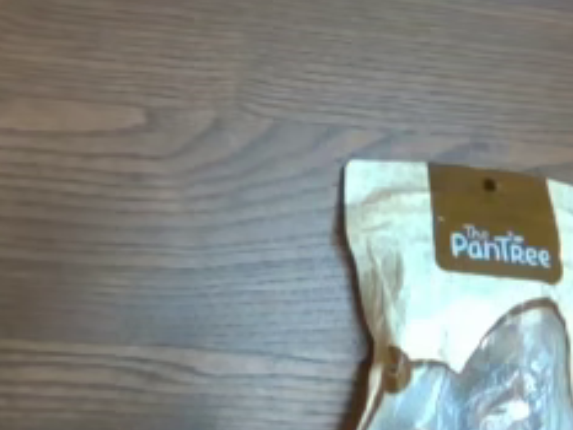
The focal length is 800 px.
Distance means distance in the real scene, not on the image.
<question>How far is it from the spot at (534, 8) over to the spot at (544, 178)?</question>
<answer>9.9 centimetres</answer>
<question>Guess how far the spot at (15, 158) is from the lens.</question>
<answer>40.2 centimetres</answer>
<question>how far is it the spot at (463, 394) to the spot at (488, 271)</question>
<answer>6.2 centimetres</answer>
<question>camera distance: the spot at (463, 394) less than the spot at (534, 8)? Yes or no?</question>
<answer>yes</answer>
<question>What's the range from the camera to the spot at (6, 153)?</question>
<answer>40.1 centimetres</answer>
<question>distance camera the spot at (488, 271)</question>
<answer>39.5 centimetres</answer>
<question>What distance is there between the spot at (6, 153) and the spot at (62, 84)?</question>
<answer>4.6 centimetres</answer>
